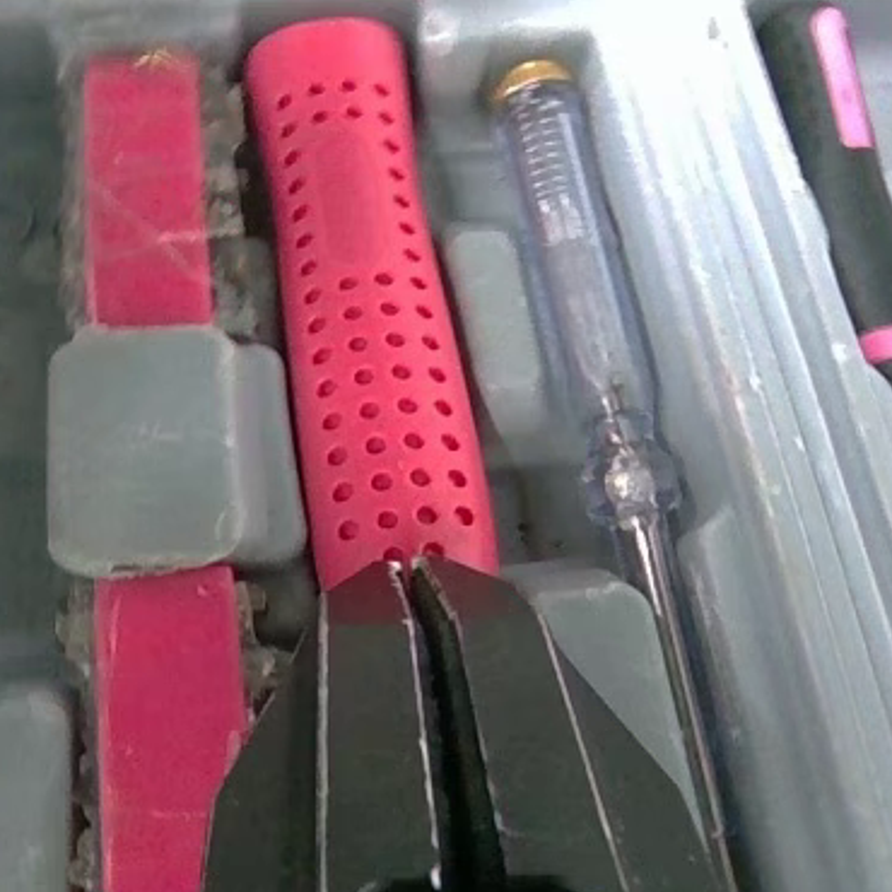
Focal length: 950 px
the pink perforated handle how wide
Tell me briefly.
Side to side, the width of the pink perforated handle is about 0.8 inches.
